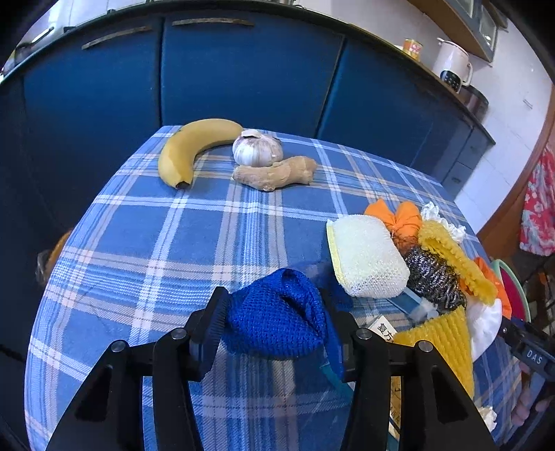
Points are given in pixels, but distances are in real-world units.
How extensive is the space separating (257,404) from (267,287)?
0.220 feet

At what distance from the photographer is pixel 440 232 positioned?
0.130m

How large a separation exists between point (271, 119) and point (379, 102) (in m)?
0.316

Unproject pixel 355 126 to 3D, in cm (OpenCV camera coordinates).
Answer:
(23.1, -30.8, 50.7)

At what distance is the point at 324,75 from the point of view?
0.375 meters

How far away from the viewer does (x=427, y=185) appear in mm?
314

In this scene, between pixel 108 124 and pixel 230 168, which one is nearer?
pixel 230 168

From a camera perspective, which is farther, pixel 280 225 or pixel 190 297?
pixel 280 225

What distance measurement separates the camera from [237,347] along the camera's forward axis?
0.104m

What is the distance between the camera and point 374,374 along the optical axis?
5.2 cm

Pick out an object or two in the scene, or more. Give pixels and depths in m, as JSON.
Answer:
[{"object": "garlic bulb", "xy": [257, 147], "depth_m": 0.205}, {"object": "checked tablecloth", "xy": [146, 249], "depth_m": 0.138}, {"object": "banana", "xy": [187, 149], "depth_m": 0.191}, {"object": "blue knitted cloth", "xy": [278, 316], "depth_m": 0.095}, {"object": "ginger root", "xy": [278, 171], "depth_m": 0.199}, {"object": "steel scourer", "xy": [434, 278], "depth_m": 0.126}]

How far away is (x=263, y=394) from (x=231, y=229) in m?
0.119

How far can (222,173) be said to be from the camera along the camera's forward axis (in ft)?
0.696

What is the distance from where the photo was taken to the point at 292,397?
94 millimetres

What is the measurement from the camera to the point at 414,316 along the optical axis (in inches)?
5.16

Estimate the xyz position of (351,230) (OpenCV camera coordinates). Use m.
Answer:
(0.055, -0.004, 0.142)

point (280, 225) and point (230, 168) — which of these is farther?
point (230, 168)

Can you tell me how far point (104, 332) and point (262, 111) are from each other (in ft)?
1.576
